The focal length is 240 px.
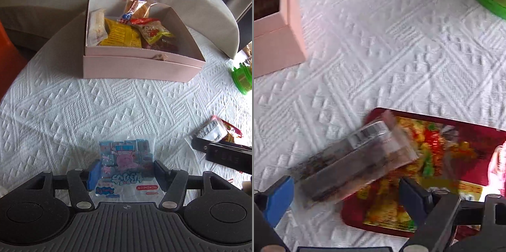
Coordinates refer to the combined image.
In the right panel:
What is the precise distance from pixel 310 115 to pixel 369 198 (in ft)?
0.302

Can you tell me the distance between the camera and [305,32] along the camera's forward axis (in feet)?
0.820

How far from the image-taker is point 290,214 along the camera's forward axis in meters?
0.180

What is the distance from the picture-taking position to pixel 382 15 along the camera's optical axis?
0.254m

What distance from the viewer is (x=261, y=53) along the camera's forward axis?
20.3cm

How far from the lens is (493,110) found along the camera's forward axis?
8.20 inches

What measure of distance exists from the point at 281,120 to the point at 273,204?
0.437 feet

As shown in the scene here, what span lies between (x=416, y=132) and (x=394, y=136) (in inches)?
0.77

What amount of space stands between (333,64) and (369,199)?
134 millimetres

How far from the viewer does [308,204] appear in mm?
183

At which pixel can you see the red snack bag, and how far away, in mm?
(435,163), 184 mm

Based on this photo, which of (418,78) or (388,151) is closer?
(388,151)

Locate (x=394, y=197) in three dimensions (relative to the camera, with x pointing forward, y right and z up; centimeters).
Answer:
(17.4, 1.2, -5.2)

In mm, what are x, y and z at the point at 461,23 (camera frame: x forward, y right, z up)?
(248, 96, 115)

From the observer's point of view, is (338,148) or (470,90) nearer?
(338,148)

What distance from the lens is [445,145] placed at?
18.8cm

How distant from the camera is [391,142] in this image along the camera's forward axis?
18.3 centimetres

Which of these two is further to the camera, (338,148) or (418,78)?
(418,78)
